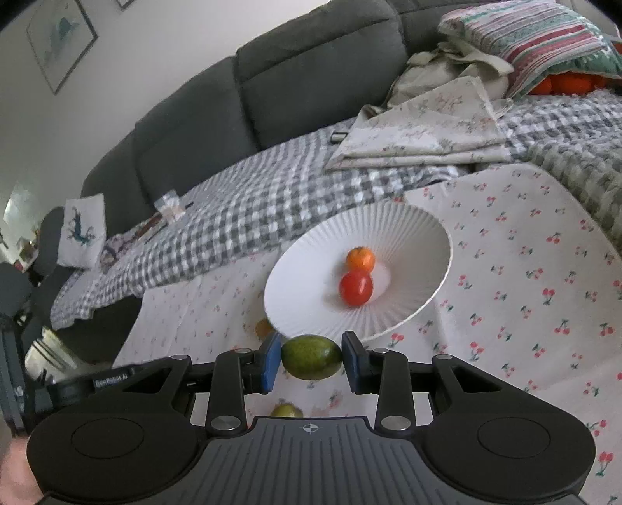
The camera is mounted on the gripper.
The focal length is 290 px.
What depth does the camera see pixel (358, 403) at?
226 millimeters
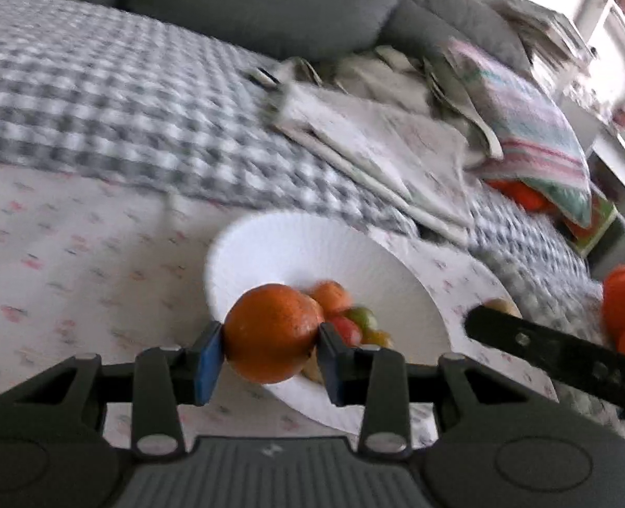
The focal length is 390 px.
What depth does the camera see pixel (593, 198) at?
731 millimeters
